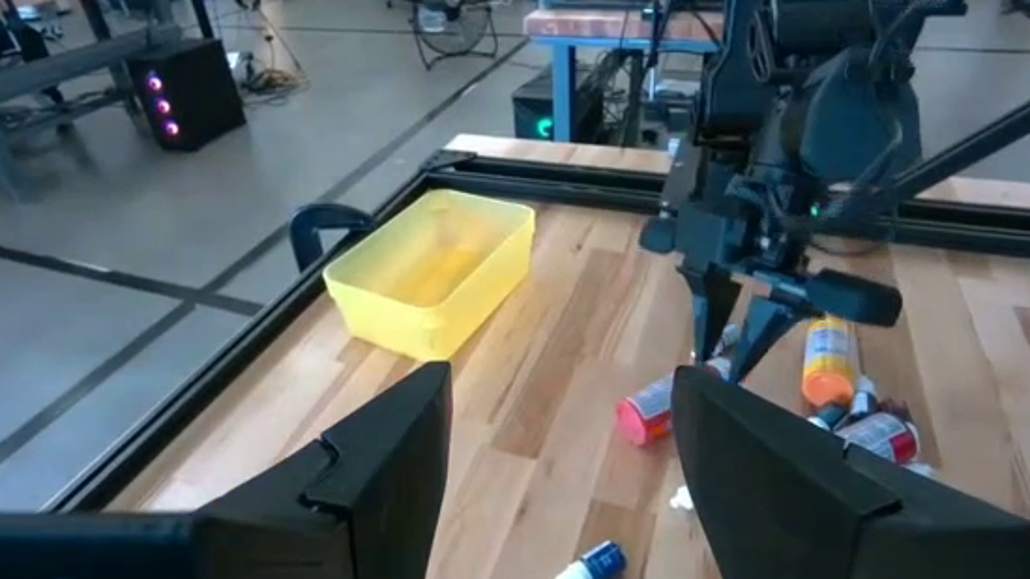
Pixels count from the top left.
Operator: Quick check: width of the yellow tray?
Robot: 20.8 centimetres
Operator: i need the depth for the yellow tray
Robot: 63.0 centimetres
